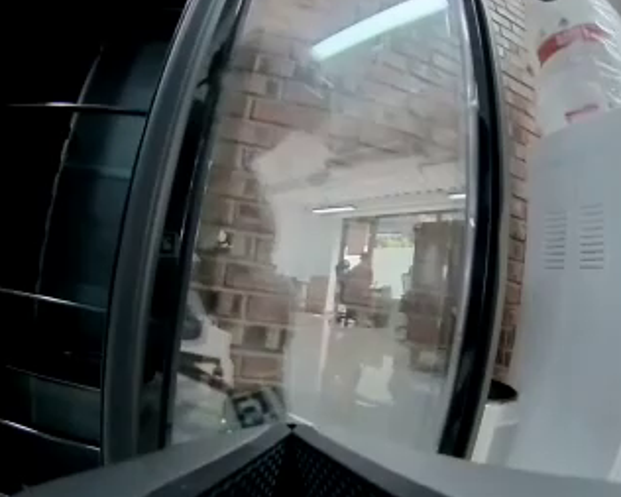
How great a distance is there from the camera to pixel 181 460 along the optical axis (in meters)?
0.069

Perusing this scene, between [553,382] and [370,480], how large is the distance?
61.0 centimetres

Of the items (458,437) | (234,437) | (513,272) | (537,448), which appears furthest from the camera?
(513,272)

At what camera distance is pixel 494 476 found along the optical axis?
0.192 feet

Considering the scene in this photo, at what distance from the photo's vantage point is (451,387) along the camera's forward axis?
313mm

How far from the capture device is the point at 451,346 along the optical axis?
1.056 ft

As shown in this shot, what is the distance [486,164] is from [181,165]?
348 mm

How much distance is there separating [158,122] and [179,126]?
1.2 centimetres

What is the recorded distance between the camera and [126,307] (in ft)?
0.426

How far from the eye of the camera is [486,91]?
357 millimetres

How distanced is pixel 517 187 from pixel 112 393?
990mm

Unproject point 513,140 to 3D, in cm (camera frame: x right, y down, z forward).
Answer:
(60.8, -33.3, 78.9)

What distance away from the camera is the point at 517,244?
2.467ft

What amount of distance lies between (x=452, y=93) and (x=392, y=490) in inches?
16.77

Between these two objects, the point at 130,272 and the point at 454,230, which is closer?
the point at 130,272

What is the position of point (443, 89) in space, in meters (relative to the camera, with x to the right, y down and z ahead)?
(0.169, -0.204, 0.346)

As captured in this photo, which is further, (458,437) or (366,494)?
(458,437)

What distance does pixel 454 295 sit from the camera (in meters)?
0.330

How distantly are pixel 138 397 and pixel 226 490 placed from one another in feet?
0.319

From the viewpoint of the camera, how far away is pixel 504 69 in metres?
0.817

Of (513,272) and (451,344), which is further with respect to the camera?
(513,272)

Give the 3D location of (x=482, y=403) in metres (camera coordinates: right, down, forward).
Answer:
(0.208, 0.179, 0.299)

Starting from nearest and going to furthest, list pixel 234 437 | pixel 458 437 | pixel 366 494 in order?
pixel 366 494
pixel 234 437
pixel 458 437
